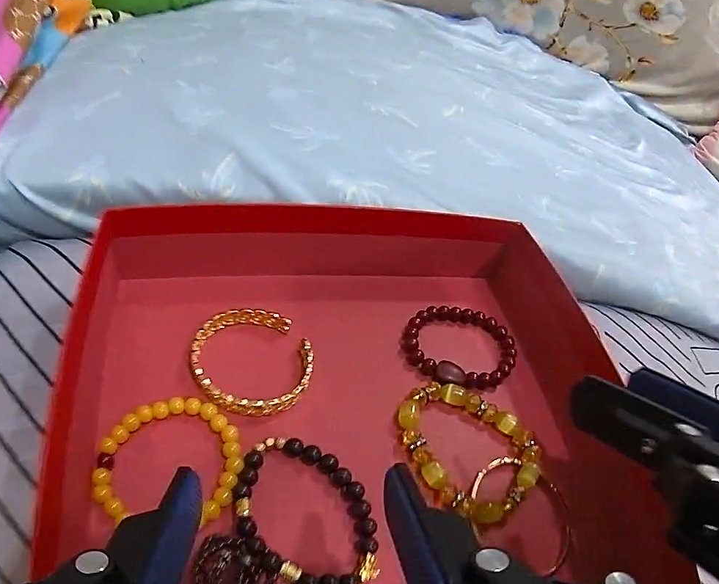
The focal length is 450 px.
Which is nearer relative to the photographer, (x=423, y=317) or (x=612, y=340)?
(x=423, y=317)

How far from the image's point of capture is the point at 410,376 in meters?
0.223

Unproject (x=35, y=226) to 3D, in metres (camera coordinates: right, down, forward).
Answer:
(-0.205, -0.051, 0.236)

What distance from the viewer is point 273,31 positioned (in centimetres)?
53.8

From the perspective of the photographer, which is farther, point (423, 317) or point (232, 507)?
point (423, 317)

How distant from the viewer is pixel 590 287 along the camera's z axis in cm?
29.8

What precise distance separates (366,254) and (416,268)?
0.113ft

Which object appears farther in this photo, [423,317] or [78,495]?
[423,317]

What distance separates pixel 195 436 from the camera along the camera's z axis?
173 millimetres

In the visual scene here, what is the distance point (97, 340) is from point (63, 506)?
0.083m

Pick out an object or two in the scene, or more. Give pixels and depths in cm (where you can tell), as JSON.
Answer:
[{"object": "light blue pillow", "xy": [363, 99], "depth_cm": 39.0}, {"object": "red tray", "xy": [216, 218], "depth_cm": 21.6}, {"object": "yellow bead bracelet", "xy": [140, 418]}, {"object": "yellow stone bracelet", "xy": [444, 458]}, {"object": "dark red bead bracelet", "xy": [466, 319]}, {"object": "gold cuff", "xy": [254, 393], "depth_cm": 19.4}]

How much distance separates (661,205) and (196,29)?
62.0cm

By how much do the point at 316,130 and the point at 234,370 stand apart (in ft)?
0.653

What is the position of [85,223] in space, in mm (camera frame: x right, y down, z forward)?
(-167, -48, 243)

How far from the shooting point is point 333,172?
10.89 inches

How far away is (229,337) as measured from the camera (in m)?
0.213

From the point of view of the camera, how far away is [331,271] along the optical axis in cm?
25.7

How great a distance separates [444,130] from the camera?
1.250 ft
